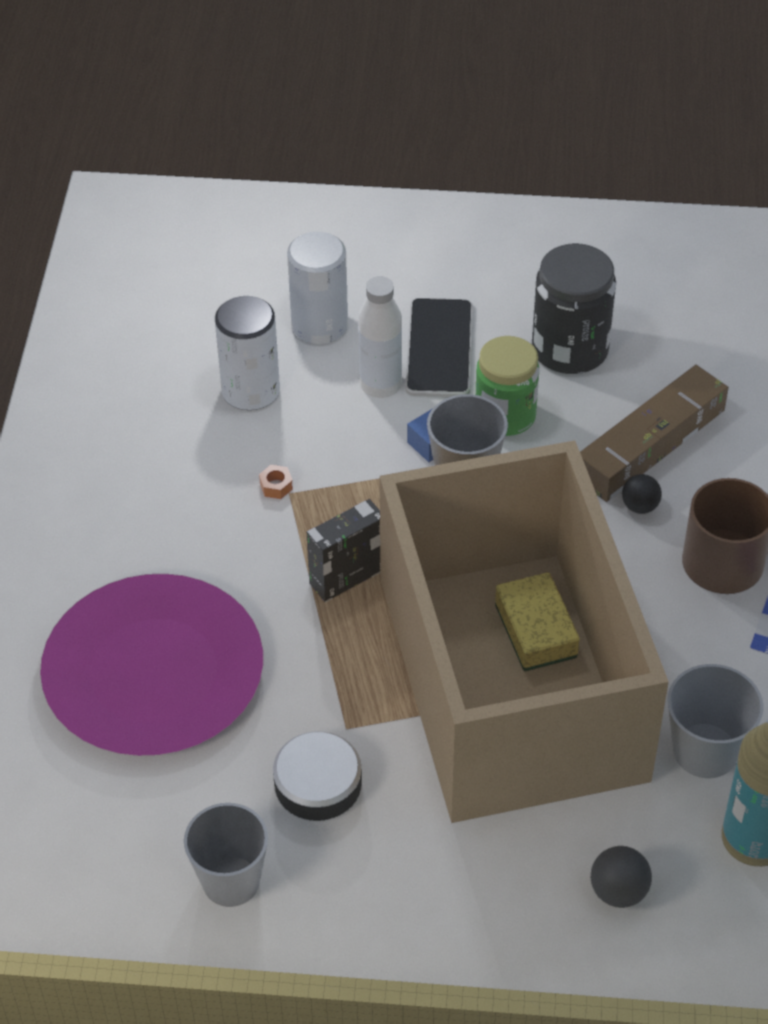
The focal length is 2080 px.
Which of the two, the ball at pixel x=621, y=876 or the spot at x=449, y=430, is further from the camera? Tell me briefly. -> It would be the spot at x=449, y=430.
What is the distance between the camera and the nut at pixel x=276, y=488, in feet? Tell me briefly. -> Its depth is about 7.3 feet.
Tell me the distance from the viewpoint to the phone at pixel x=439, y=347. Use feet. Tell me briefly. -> I'd say 7.8 feet.
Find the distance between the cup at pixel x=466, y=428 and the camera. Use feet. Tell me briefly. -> It's roughly 7.4 feet from the lens.
